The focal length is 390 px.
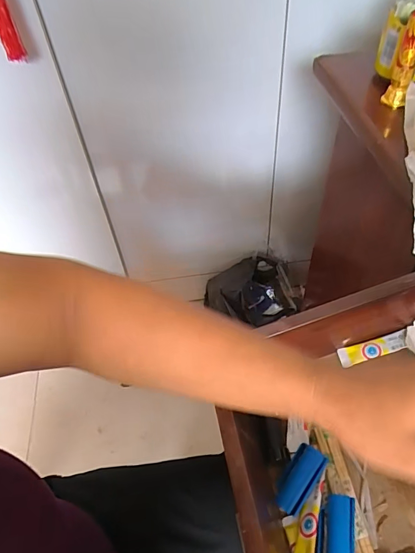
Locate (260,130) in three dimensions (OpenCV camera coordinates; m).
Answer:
(0.139, -0.364, 1.022)

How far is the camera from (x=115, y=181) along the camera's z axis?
144.9cm

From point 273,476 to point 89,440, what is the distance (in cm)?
65.4

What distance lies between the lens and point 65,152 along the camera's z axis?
3.610 feet

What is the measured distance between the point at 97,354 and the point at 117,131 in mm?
861

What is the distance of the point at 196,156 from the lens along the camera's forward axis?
1.13m

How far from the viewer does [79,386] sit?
965 mm

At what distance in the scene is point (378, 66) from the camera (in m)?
0.49

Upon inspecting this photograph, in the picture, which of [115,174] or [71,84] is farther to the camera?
[115,174]

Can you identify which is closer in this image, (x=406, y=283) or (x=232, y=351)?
(x=232, y=351)

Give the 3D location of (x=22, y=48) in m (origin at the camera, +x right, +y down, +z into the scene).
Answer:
(-0.248, -0.307, 0.597)

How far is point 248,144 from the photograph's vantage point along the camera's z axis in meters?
1.06

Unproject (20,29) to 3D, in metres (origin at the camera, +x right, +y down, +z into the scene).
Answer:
(-0.250, -0.332, 0.601)

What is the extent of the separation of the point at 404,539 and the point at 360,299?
8.95 inches

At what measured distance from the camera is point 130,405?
3.149 ft

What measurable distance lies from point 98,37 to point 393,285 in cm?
61.8

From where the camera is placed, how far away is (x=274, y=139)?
3.448ft

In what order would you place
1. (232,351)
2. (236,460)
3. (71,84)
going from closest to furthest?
(232,351) < (236,460) < (71,84)

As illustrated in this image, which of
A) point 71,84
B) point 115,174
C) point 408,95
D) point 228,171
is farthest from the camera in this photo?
point 115,174

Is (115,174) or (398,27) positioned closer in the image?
(398,27)

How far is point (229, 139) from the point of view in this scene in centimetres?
104.7

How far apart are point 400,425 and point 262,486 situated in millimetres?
255

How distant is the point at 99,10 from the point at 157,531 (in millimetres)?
682
